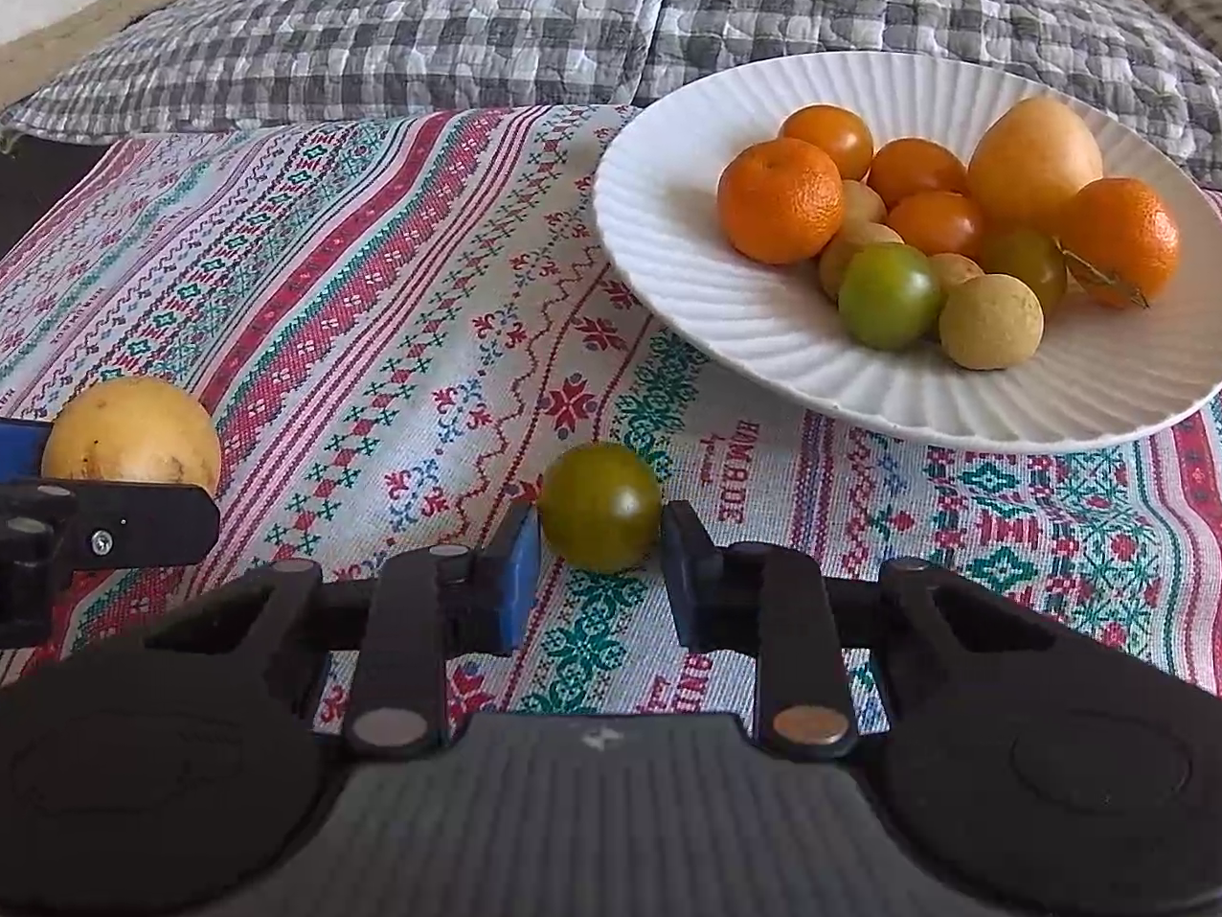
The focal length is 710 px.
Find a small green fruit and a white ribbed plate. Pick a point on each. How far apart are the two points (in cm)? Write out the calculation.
Small green fruit: at (600, 505), depth ≈ 13.5 cm
White ribbed plate: at (701, 296), depth ≈ 18.1 cm
Difference across the image ≈ 5.1 cm
Depth difference = 18.1 − 13.5 = 4.6 cm
Straight-line distance = √(difference across the image² + depth difference²) = √(5.1² + 4.6²) = 6.9 cm
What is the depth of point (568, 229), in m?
0.25
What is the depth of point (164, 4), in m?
0.73
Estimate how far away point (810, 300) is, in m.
0.20
